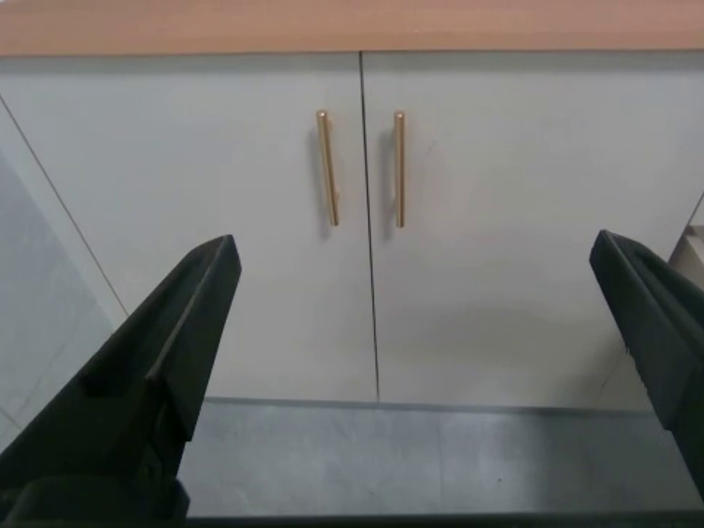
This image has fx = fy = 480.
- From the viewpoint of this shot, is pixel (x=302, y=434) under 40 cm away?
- no
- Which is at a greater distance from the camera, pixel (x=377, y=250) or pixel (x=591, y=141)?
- pixel (x=377, y=250)
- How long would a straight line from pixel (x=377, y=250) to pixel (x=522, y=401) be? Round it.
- 47 cm
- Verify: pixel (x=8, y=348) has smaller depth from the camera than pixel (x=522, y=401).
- yes
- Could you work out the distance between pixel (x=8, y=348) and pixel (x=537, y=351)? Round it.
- 78 cm
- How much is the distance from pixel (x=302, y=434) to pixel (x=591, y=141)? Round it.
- 79 cm
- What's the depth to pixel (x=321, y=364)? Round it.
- 85 cm
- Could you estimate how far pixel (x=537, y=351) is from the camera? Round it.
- 78 cm
